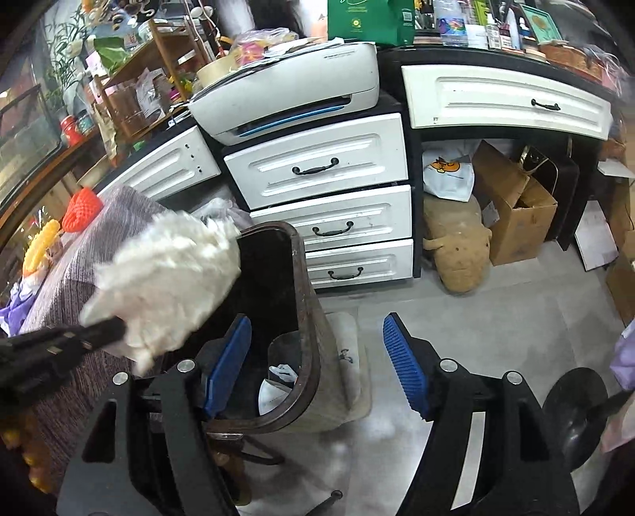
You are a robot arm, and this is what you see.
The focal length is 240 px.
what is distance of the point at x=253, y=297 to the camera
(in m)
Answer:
0.467
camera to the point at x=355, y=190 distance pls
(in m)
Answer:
0.586
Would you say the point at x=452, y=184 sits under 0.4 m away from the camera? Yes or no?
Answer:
No.
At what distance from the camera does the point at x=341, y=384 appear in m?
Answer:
0.442
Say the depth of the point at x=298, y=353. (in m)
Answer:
0.516
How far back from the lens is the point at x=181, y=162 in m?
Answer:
0.532
